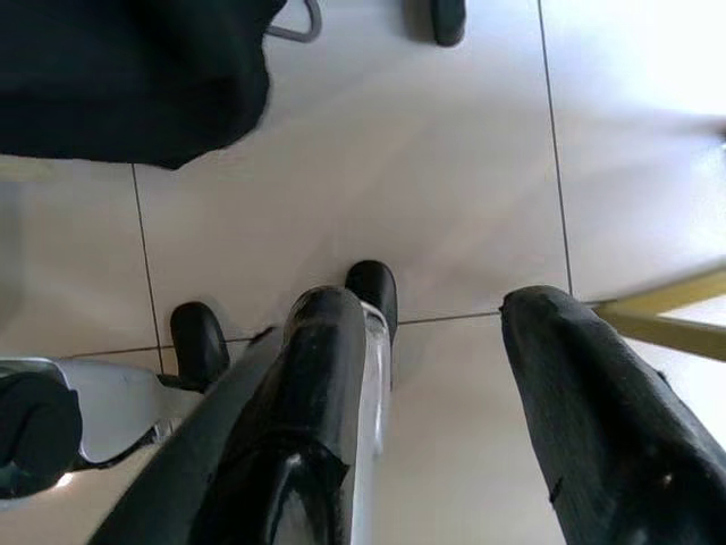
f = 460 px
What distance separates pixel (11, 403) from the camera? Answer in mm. Roughly 289mm from the viewpoint.
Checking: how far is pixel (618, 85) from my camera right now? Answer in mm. Close to 535mm.
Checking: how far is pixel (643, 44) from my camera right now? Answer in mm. Around 526mm.
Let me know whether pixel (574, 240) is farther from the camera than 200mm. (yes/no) yes
